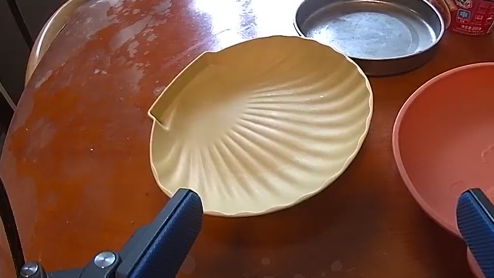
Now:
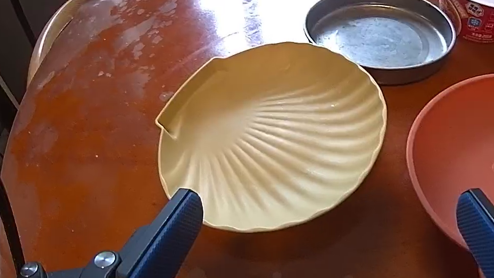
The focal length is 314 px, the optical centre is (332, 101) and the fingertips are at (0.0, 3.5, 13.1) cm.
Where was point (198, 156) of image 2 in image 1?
[189, 146]
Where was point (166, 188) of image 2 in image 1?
[157, 177]
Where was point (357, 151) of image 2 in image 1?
[344, 139]
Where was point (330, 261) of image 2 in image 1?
[318, 247]
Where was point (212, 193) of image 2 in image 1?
[202, 181]
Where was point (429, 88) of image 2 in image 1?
[418, 79]
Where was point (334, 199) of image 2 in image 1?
[320, 184]
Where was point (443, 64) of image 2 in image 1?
[432, 55]
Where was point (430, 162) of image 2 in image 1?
[417, 149]
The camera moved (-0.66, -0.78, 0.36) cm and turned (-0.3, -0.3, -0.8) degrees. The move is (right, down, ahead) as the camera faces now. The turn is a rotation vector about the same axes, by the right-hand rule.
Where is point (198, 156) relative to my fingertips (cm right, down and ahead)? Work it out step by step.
In image 1: (189, 146)
Lens distortion: large, but it mostly cancels out here
Corrected for the turn = (189, 146) rotated by (0.3, 0.3, 0.8) degrees = (190, 142)
Shift in y = 142 - 156 = -14 px
Pixels from centre = 142 - 101 = 41 px
Depth = (focal length × move down - pixels from centre × move ahead) / shift = (314 × (-0.78) - 41 × 0.36) / (-14) = (-244.92 - 14.76) / (-14) = -259.68 / (-14) = 18.5 cm
Right of the camera ≈ -8.5 cm
Down from the camera ≈ 3.5 cm
From the fingertips = (right, down, depth) - fingertips = (-8.5, 3.5, 18.5) - (0.0, 3.5, 13.1) = (-8.5, 0.0, 5.4) cm
If I closed now, would that point be between the fingertips? no
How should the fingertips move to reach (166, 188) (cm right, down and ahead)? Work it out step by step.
In image 1: (157, 177)
Lens distortion: too large to triangulate
Depth by eye ≈ 14.8 cm
Right of the camera ≈ -9.0 cm
Down from the camera ≈ 4.7 cm
From the fingertips = (right, down, depth) - fingertips = (-9.0, 4.7, 14.8) - (0.0, 3.5, 13.1) = (-9.0, 1.2, 1.7) cm
If I closed now, would that point be between the fingertips? no
